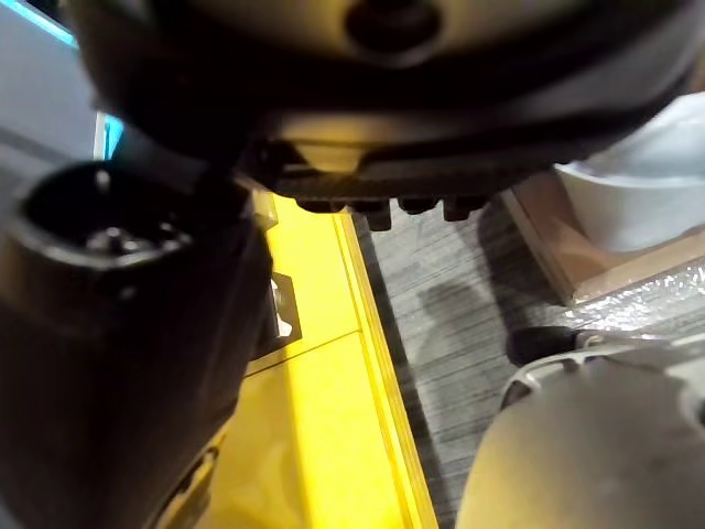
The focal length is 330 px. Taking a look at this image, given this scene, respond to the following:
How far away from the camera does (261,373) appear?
0.526 metres

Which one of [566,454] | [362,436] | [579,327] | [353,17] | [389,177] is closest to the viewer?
[353,17]

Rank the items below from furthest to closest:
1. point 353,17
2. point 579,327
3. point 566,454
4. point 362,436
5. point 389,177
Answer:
point 579,327 > point 362,436 > point 566,454 > point 389,177 > point 353,17

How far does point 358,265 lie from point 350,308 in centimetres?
8.6

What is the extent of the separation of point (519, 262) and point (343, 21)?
0.639 m

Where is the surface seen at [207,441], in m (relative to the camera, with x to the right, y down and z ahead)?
(-0.031, 0.035, 0.069)

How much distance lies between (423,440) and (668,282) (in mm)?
478

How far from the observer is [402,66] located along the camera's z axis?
4.5 centimetres

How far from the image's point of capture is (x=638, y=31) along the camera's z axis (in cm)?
4.4

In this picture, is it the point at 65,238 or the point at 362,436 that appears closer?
the point at 65,238

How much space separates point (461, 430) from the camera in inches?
23.75

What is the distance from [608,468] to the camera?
0.130 meters

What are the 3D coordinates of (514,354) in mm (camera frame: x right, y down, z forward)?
(272, 143, 585)

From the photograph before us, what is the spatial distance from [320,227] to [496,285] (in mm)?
343

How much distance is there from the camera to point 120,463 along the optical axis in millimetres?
47

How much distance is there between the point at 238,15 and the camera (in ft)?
0.134

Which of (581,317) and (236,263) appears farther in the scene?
(581,317)

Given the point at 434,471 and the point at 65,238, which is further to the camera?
the point at 434,471

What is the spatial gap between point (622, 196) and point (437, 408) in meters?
0.470

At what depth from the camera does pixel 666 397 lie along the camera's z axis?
0.155 metres

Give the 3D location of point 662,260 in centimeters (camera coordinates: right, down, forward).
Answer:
(46.5, -2.0, 50.8)

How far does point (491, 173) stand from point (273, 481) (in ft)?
1.779

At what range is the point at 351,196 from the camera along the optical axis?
7.0 centimetres
